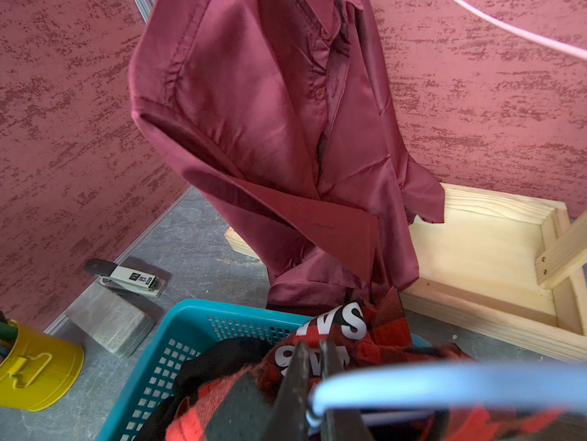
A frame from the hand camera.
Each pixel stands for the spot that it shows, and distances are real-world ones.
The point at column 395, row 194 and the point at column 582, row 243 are 23.7 cm apart.
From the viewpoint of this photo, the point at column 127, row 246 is 67.9 cm away.
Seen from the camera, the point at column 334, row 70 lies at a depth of 29.7 cm.
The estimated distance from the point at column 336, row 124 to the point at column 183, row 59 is 24.6 cm.
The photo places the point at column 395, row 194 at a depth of 38.6 cm.
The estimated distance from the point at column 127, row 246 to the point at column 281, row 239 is 59.7 cm.
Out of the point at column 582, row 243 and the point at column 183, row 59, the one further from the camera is the point at column 582, row 243.
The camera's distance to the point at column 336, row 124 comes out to 34.2 cm.
